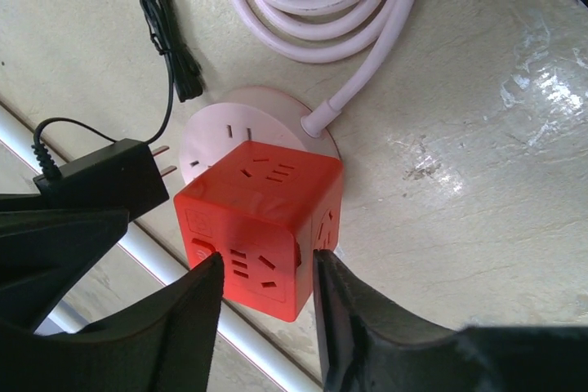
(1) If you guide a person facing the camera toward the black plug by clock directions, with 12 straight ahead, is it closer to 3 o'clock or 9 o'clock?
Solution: 3 o'clock
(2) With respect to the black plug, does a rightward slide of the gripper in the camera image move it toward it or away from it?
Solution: Away from it
